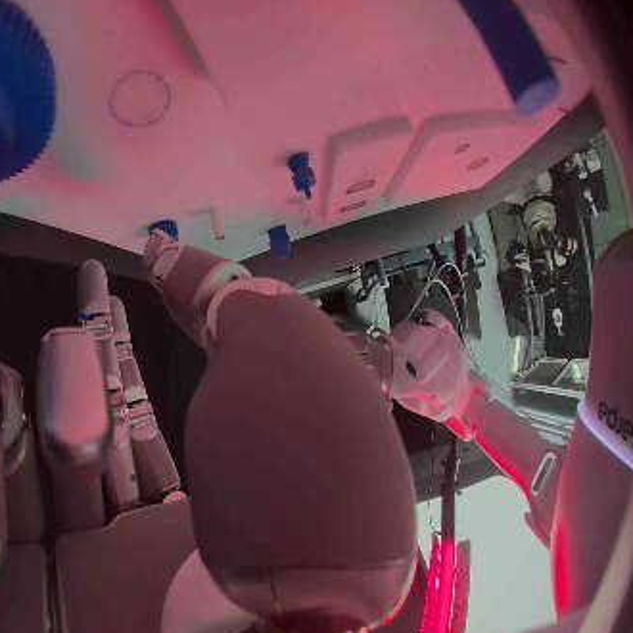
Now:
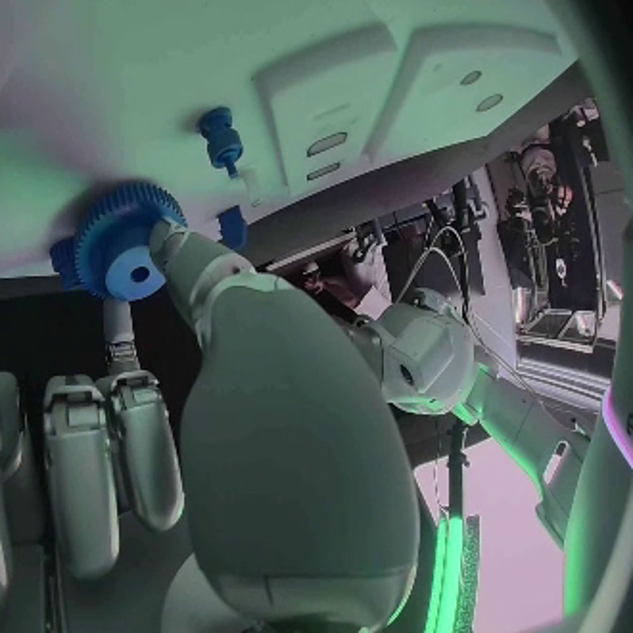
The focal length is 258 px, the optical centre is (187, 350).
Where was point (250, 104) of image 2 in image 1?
[321, 154]
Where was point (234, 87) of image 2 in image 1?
[315, 142]
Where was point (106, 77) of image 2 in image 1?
[260, 117]
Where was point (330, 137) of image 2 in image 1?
[364, 181]
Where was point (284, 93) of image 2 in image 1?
[346, 150]
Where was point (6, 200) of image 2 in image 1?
[156, 171]
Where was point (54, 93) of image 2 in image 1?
[232, 114]
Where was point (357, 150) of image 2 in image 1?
[379, 194]
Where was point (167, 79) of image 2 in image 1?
[286, 129]
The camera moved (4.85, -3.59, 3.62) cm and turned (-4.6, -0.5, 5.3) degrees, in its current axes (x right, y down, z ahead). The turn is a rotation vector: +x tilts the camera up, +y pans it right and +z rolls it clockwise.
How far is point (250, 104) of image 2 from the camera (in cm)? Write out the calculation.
Same point in image 1: (321, 154)
Lens distortion: too large to triangulate
Depth ~ 8.3 cm
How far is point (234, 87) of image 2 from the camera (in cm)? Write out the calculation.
Same point in image 1: (315, 142)
Lens distortion: too large to triangulate
Depth ~ 7.3 cm
